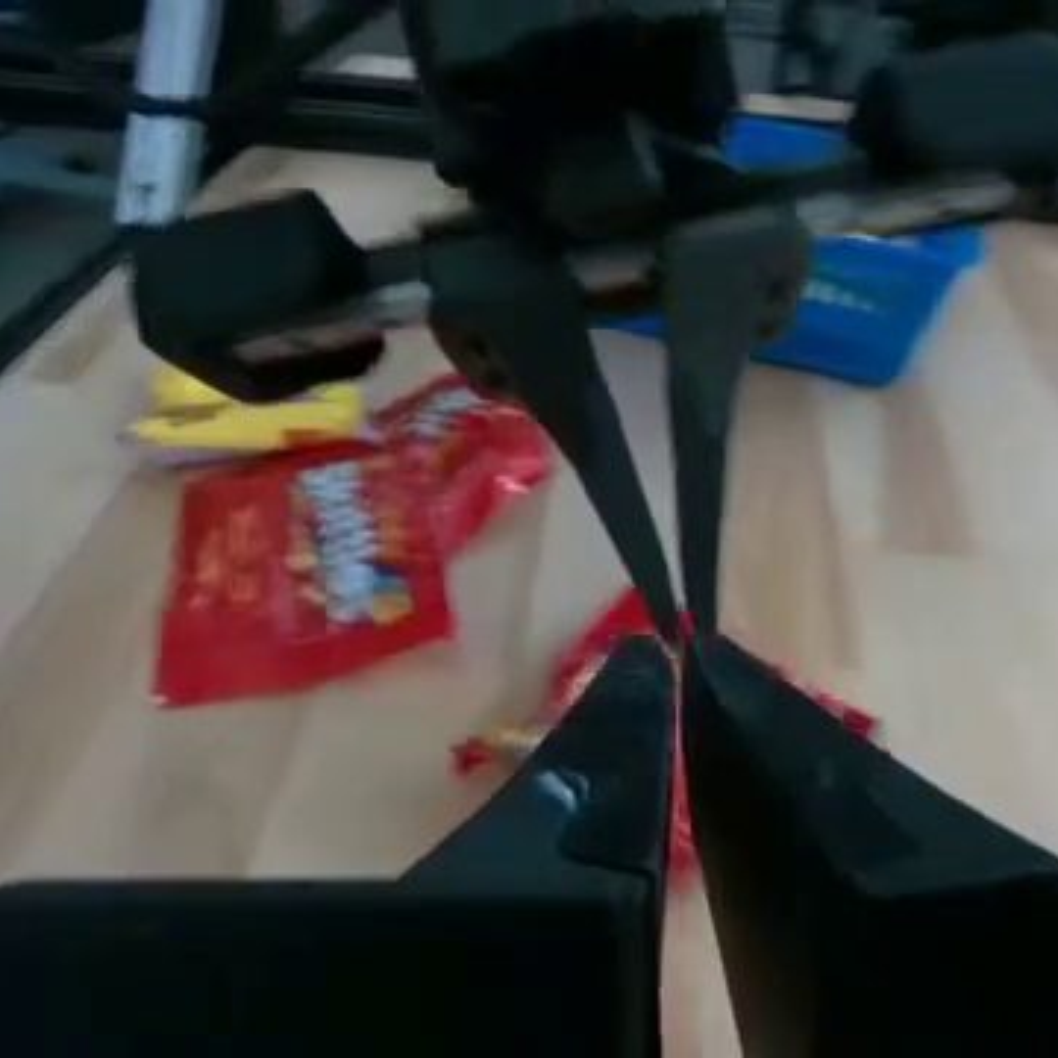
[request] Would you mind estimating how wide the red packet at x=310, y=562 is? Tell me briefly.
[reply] Around 6.8 cm across.
